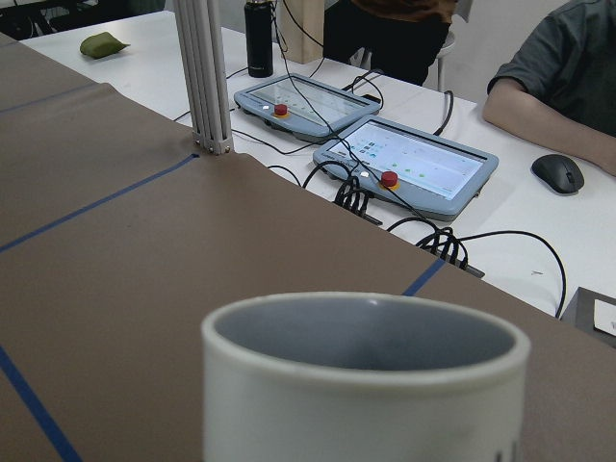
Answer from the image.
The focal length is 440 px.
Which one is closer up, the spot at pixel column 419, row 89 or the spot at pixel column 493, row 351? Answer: the spot at pixel column 493, row 351
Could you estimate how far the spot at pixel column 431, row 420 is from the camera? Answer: 8.8 cm
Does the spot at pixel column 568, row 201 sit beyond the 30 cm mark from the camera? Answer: yes
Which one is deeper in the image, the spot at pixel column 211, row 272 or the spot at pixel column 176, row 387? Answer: the spot at pixel column 211, row 272
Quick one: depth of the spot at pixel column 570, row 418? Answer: 37.6 cm
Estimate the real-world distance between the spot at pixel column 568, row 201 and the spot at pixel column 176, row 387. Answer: 73.4 cm
